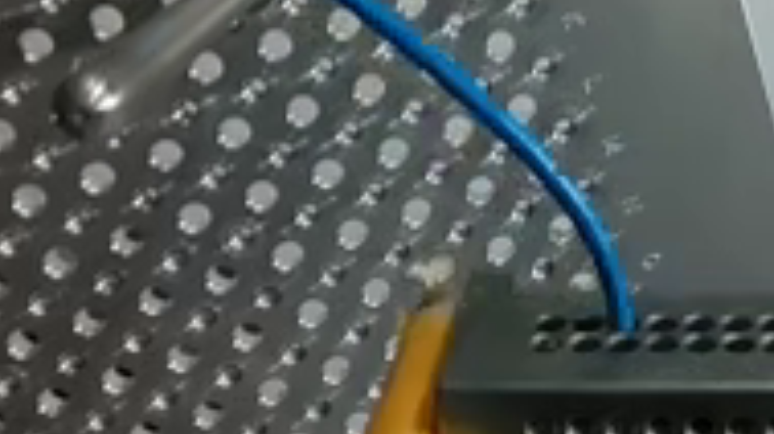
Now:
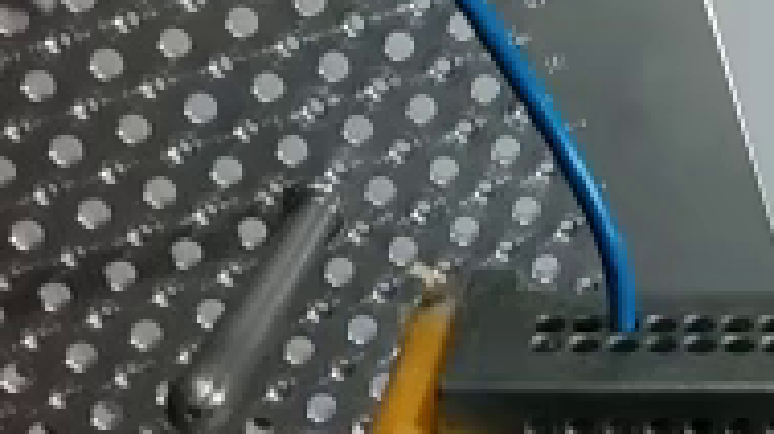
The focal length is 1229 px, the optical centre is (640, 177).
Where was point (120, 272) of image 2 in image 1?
[36, 41]
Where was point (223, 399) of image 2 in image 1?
[117, 103]
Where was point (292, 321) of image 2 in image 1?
[224, 92]
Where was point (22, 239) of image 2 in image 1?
out of view
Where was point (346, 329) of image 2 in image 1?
[286, 109]
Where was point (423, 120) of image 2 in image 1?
out of view
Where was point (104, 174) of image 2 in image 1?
out of view
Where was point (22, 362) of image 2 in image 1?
out of view
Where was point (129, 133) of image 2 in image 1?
out of view
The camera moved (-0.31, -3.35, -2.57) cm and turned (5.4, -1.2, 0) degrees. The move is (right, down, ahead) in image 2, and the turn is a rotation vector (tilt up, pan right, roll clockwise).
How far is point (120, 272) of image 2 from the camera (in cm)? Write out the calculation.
Match in image 1: (36, 41)
Lens distortion: small
Corrected for the turn = (36, 41) rotated by (-5.4, 1.2, 0) degrees = (71, 158)
Shift in y = 158 - 272 = -114 px
Pixels from centre = 158 - 177 = -19 px
Depth = (focal length * move down - pixels from centre * move ahead) / shift = (1229 * (-3.35) - (-19) * (-2.57)) / (-114) = (-4117.15 - 48.83) / (-114) = -4165.98 / (-114) = 36.5 cm
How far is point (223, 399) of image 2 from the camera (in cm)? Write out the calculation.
Match in image 1: (117, 103)
Lens distortion: small
Corrected for the turn = (117, 103) rotated by (-5.4, 1.2, 0) degrees = (148, 219)
Shift in y = 219 - 399 = -180 px
Pixels from centre = 219 - 177 = 42 px
Depth = (focal length * move down - pixels from centre * move ahead) / shift = (1229 * (-3.35) - 42 * (-2.57)) / (-180) = (-4117.15 - (-107.94)) / (-180) = -4009.21 / (-180) = 22.3 cm
